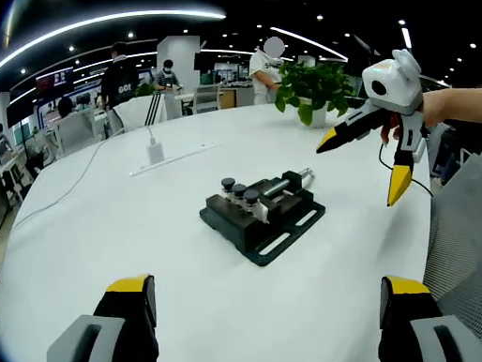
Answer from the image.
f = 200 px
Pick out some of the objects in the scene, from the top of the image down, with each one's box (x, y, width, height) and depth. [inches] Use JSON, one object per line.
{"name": "green potted plant", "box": [275, 63, 79, 64], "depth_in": 26.6}
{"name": "green potted plant", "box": [135, 83, 21, 14], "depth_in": 87.8}
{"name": "gray mesh chair", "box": [192, 84, 28, 30], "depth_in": 110.9}
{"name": "white power adapter", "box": [147, 137, 18, 29], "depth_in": 17.2}

